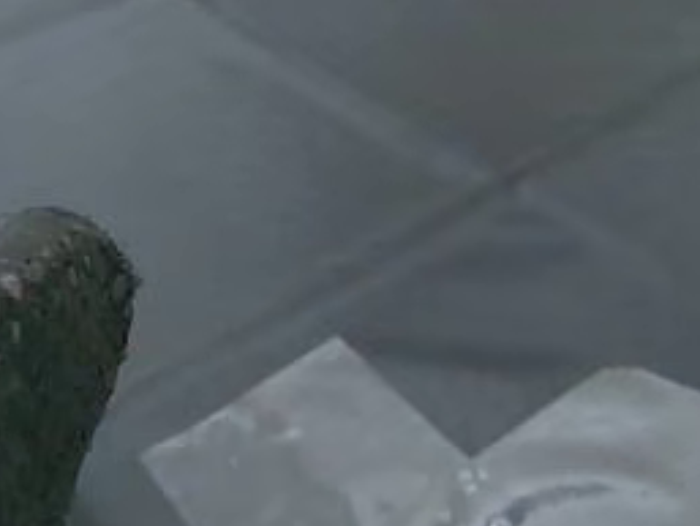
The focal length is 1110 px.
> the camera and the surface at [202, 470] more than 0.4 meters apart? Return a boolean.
false
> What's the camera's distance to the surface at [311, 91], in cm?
Looks like 35.4 centimeters.
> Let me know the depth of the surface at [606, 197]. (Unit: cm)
29.3 centimeters.
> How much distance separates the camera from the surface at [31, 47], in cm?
40.2 centimeters or so.
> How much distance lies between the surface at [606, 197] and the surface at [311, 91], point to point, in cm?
Estimated: 10.8 centimeters.
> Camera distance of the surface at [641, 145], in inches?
Somewhere near 12.2 inches.
